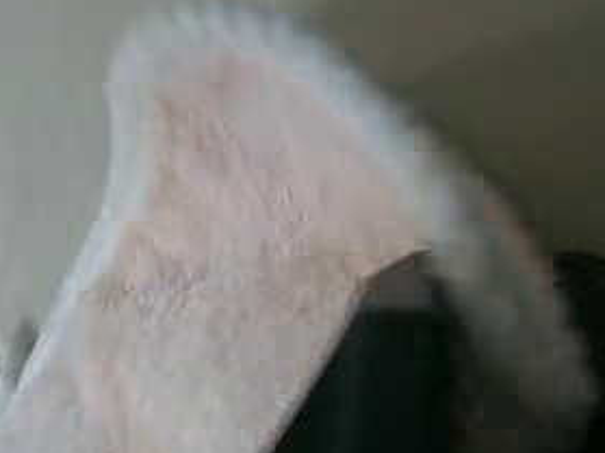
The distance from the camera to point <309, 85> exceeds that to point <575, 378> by 3 cm.
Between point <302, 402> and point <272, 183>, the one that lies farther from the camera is point <272, 183>.
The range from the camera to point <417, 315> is 7 cm.
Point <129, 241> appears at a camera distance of 15 cm.
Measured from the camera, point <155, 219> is 15 cm away.
